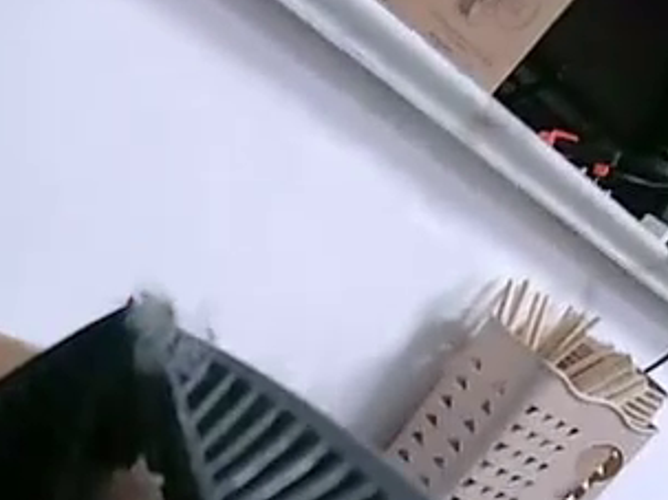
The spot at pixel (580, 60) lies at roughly 1083 millimeters from the camera.
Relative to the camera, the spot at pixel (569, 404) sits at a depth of 673 millimeters.
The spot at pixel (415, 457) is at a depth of 695 millimeters.
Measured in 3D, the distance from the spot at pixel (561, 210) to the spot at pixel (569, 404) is 126 millimeters.
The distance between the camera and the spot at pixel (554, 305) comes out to 747 millimeters.
